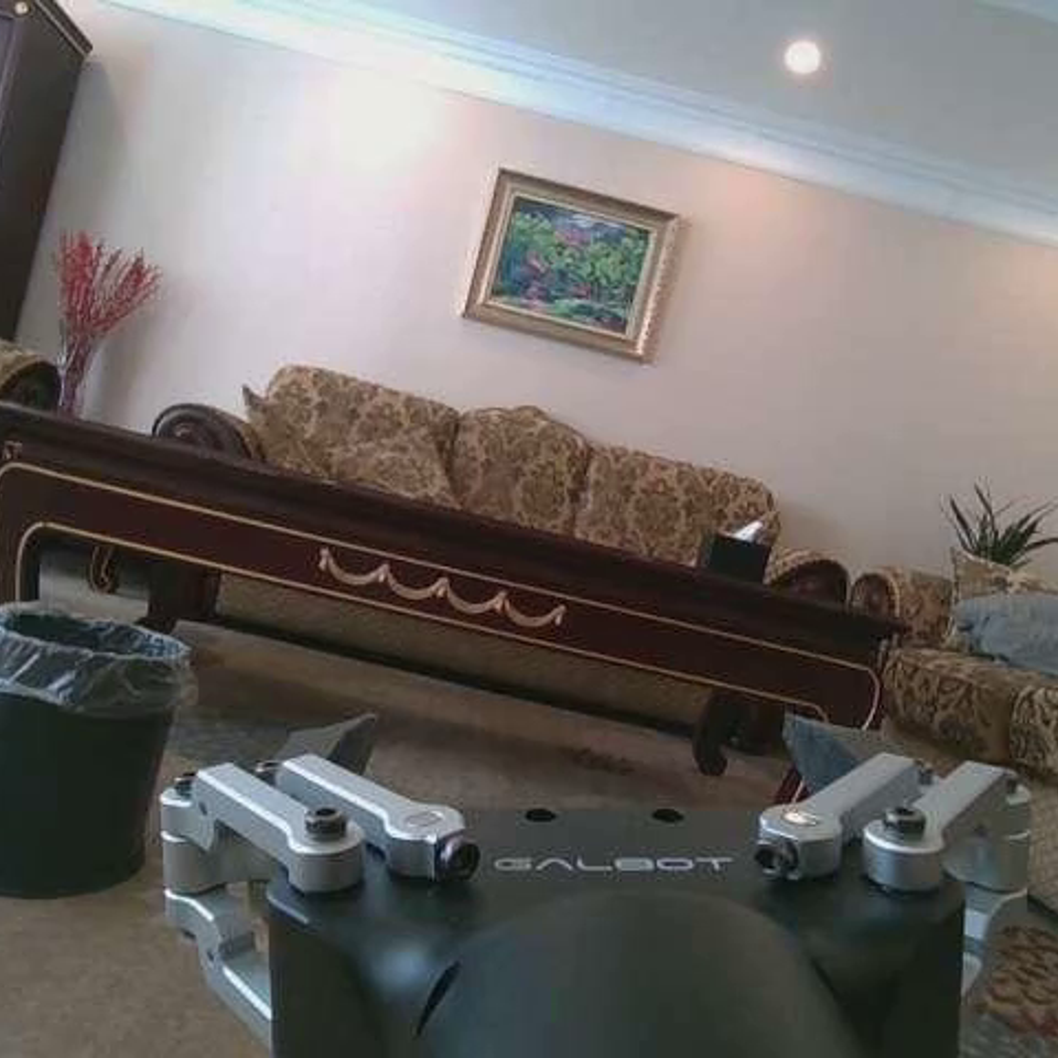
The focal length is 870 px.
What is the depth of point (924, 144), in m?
3.603
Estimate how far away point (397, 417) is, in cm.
330.9
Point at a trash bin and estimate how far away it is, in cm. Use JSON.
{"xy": [54, 750], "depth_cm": 88.4}
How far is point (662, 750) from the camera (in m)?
2.438
